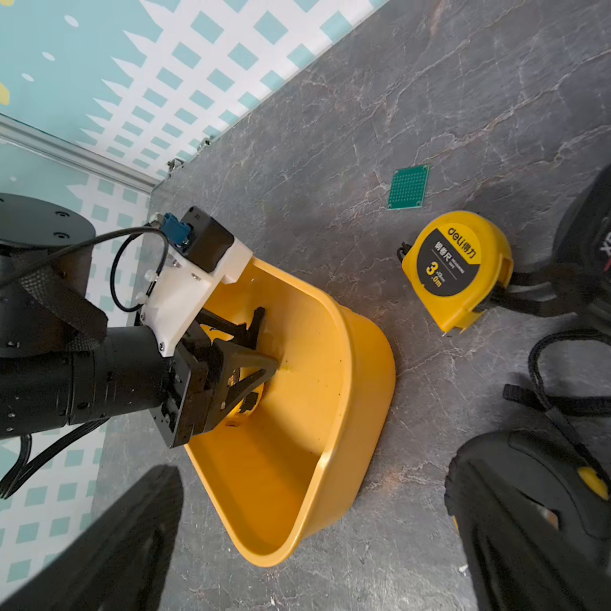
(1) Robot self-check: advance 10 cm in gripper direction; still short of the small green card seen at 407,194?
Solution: yes
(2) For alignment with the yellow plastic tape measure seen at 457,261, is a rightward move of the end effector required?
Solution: yes
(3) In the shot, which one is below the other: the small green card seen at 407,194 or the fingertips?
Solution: the fingertips
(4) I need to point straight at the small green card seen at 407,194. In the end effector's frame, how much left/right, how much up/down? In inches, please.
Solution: 2.6 right, then 1.5 up
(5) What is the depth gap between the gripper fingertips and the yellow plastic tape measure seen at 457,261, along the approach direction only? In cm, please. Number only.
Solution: 11.5
